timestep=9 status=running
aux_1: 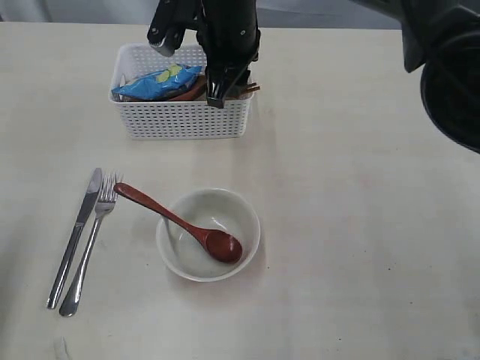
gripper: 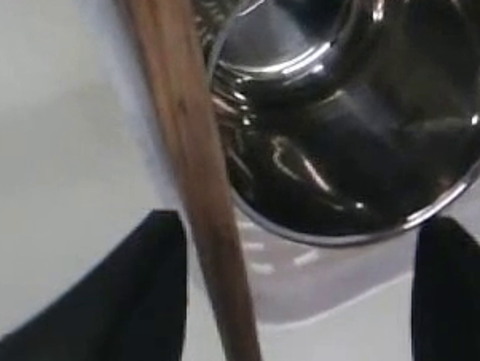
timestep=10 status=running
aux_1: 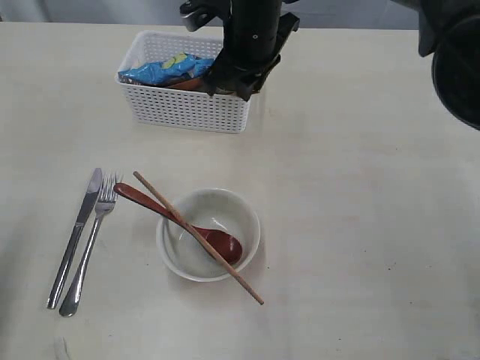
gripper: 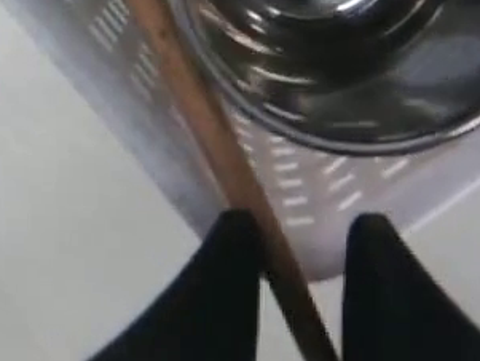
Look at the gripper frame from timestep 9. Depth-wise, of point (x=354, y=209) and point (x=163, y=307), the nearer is point (x=163, y=307).
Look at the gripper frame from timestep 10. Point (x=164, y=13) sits 4.3 inches from the camera.
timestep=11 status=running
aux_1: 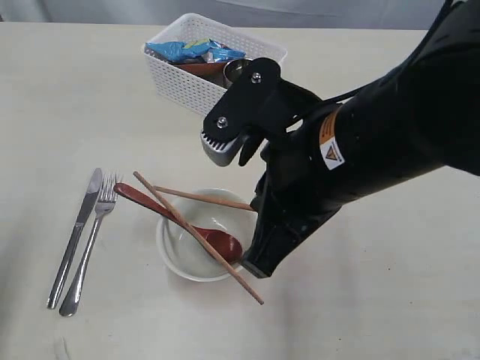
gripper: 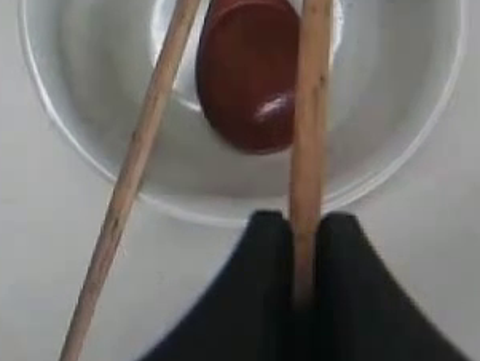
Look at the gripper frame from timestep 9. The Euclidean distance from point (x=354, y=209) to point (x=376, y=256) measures 0.5 inches.
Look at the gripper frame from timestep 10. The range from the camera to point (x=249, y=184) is 4.5 inches.
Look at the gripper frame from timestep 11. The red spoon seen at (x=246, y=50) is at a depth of 9.8 inches.
